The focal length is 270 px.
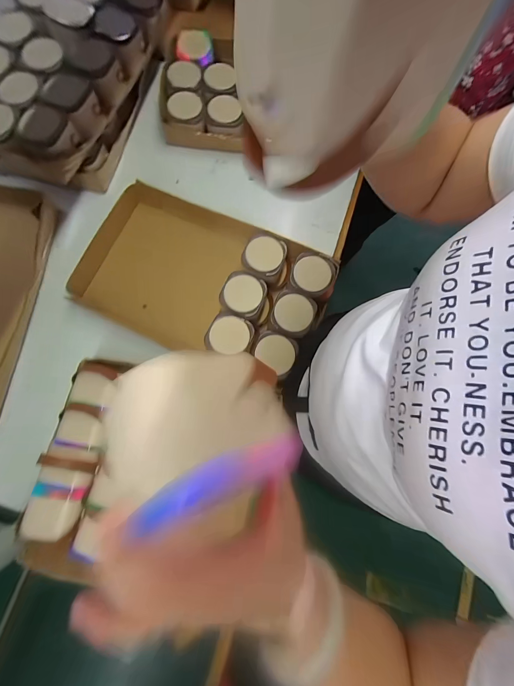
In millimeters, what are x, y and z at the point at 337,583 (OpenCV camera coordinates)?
(63, 190, 213)

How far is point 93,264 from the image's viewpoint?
56.1 centimetres

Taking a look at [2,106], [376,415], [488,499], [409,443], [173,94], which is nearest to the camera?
[488,499]

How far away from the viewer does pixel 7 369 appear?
52.3 cm

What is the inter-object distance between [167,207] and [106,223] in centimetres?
13.3

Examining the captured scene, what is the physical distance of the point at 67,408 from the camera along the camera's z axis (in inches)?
17.80

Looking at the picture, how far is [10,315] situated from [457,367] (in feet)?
2.34

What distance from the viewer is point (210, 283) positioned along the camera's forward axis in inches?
23.22

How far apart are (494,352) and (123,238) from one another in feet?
2.06

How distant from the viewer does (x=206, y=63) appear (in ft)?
2.12

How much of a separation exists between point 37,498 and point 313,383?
0.47m

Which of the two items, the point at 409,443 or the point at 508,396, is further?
the point at 409,443

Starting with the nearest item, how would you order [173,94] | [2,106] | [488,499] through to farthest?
[488,499]
[2,106]
[173,94]

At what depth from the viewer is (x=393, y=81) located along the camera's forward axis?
4.05 inches

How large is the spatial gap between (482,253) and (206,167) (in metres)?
0.69

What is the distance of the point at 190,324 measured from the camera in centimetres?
60.6

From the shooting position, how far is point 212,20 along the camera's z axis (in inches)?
29.04

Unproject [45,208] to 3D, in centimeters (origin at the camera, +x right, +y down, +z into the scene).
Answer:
(-45.5, -28.9, 57.8)

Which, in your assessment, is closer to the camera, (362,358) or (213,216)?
(362,358)

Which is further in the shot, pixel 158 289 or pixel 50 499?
pixel 158 289

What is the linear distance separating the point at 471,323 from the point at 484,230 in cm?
7.2

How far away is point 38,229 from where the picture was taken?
56.1cm

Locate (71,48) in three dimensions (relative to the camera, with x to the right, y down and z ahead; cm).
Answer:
(-37.0, -58.8, 53.7)
